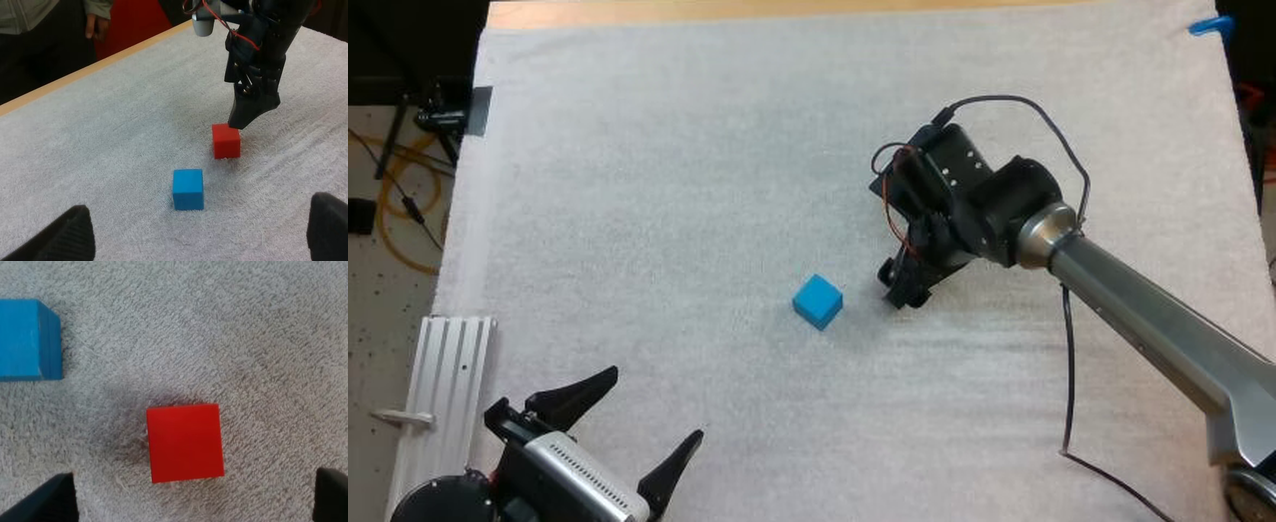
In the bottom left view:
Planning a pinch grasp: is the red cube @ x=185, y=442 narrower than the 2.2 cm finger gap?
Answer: no
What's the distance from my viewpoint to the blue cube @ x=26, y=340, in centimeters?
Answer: 15.5 cm
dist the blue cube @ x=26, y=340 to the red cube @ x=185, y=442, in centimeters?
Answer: 9.3 cm
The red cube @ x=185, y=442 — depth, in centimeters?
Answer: 17.9 cm
